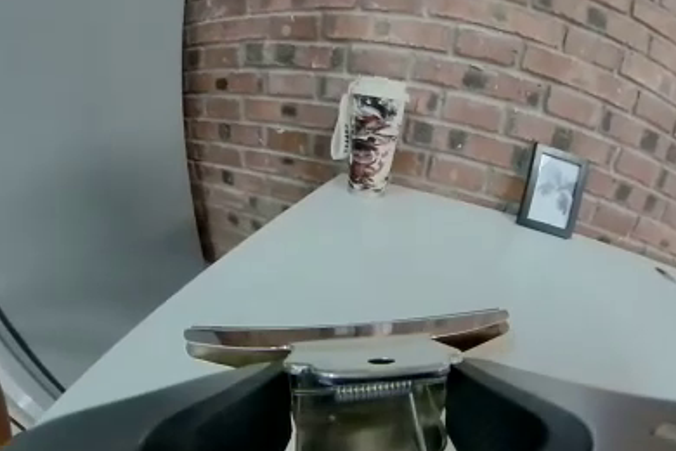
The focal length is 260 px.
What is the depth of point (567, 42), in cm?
31.5
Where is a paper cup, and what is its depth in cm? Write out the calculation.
Position in the image: (370, 136)
Opposite edges: (354, 189), (379, 79)
Apparent size = √((379 - 354)² + (189 - 79)²) = 113 px
Physical size ≈ 17.4 cm
Depth = focal length × physical size / apparent size = 260 × 17.4 / 113 = 40.0 cm
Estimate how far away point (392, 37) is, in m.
0.40
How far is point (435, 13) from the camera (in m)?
0.36
